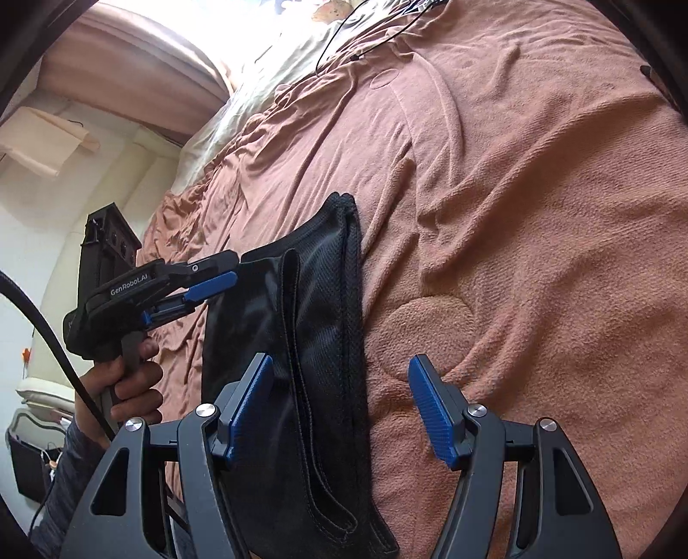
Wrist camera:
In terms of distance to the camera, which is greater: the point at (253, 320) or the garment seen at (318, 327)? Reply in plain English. Of the point at (253, 320) and the garment seen at (318, 327), the one sitting further away is the point at (253, 320).
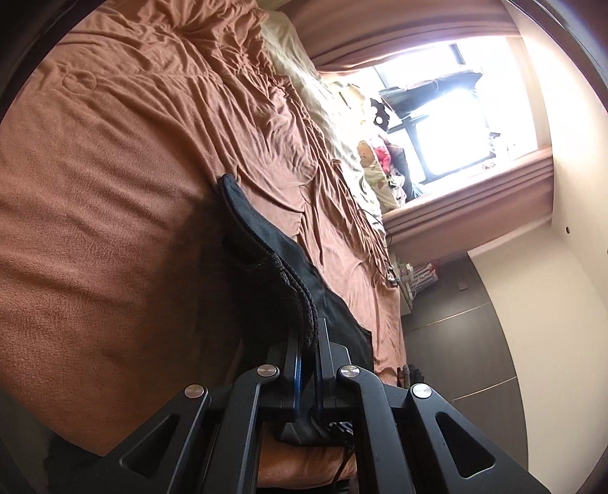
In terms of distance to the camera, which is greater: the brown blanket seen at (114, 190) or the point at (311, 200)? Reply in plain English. Of the brown blanket seen at (114, 190) and the point at (311, 200), the one sitting further away is the point at (311, 200).
